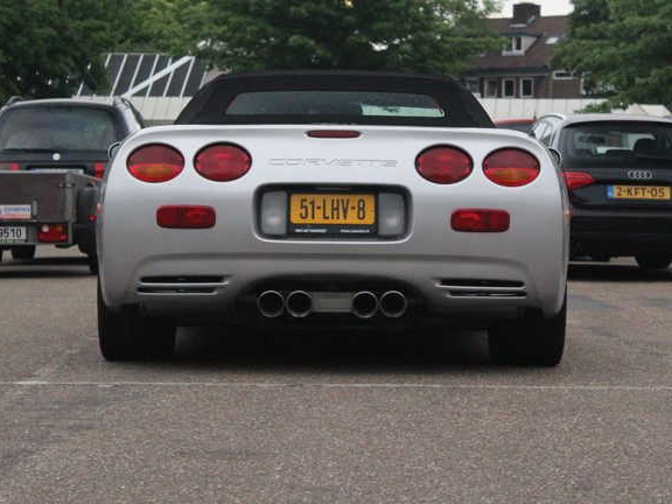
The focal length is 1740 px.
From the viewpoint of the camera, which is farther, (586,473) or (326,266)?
(326,266)

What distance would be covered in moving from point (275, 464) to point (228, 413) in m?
1.06

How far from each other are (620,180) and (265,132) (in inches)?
299

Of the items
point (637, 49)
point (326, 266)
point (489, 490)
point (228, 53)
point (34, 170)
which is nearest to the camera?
point (489, 490)

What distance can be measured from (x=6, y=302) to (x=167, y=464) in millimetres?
6572

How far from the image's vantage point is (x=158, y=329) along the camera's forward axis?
7688mm

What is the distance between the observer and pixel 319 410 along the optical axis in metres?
6.34

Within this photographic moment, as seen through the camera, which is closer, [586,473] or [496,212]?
[586,473]

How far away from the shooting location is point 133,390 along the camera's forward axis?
6.84m

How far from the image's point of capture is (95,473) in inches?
198

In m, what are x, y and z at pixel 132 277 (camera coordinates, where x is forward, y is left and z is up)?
(7.22, 0.85, -0.10)

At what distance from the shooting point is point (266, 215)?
7.13 metres

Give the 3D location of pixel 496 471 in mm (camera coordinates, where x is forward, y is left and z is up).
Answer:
(5103, -472, -647)

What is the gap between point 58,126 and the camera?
1688cm

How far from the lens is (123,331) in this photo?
7.60 meters

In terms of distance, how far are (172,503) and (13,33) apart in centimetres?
4575

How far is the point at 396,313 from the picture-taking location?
723 cm

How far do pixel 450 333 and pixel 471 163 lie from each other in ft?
7.58

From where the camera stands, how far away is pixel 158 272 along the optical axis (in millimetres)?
7204

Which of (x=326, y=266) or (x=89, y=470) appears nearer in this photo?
(x=89, y=470)

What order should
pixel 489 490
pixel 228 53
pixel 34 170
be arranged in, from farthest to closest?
pixel 228 53 → pixel 34 170 → pixel 489 490

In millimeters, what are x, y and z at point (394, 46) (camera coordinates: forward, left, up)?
(58364, -1981, 6924)

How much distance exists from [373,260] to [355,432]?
4.56 ft
